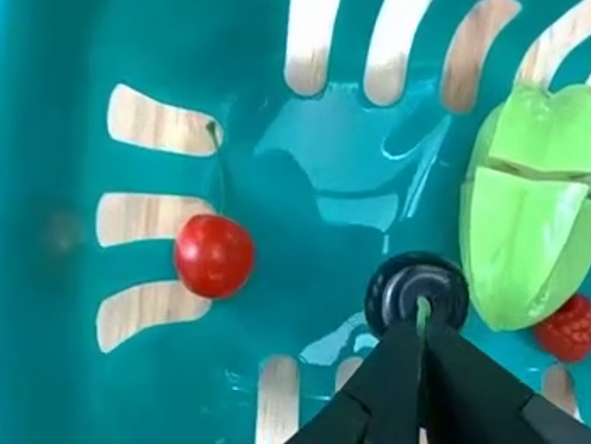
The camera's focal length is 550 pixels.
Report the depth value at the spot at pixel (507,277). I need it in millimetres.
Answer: 155 millimetres.
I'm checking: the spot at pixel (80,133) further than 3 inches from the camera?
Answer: Yes.
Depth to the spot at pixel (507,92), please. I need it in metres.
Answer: 0.187 metres.
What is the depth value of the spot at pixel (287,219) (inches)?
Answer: 7.4 inches.
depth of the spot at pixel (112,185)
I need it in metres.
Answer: 0.145 metres.
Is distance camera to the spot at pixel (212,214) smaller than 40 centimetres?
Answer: Yes.
